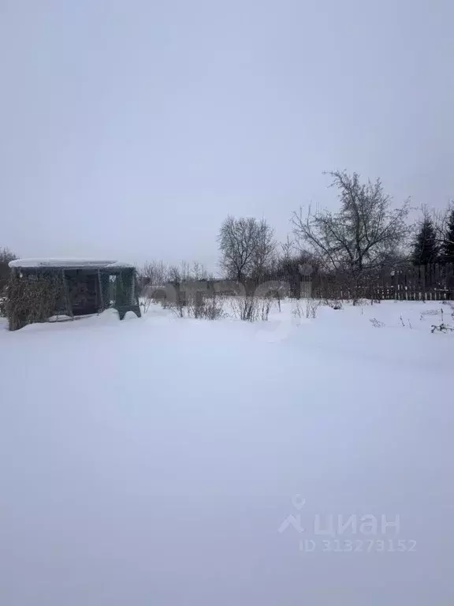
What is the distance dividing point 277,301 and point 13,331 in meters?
7.20

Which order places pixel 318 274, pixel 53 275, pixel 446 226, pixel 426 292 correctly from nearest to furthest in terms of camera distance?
pixel 53 275
pixel 426 292
pixel 318 274
pixel 446 226

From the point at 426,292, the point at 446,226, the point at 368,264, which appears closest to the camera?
the point at 426,292

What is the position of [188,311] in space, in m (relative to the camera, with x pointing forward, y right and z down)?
(8.31, -1.17, 0.25)

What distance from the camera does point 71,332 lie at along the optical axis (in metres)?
6.00

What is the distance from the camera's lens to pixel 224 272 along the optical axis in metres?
28.2

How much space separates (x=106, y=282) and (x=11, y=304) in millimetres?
2382

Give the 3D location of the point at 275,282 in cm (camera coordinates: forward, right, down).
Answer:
(1013, 180, -75)

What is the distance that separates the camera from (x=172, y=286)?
10320mm

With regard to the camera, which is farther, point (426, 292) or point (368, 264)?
point (368, 264)

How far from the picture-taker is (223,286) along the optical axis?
1039 centimetres

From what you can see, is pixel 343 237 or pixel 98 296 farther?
pixel 343 237

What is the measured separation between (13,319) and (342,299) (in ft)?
30.4

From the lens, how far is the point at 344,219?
1338 cm

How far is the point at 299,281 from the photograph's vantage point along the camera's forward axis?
1153cm

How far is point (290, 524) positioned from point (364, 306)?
7.27m

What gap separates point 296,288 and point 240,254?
20.3 m

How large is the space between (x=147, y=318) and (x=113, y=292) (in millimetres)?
1403

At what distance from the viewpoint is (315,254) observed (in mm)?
13742

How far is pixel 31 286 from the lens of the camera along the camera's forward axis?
661 centimetres

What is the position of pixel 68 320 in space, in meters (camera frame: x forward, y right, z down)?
(7.04, -4.11, 0.46)

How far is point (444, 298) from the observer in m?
8.17

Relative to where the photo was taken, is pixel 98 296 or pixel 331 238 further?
pixel 331 238
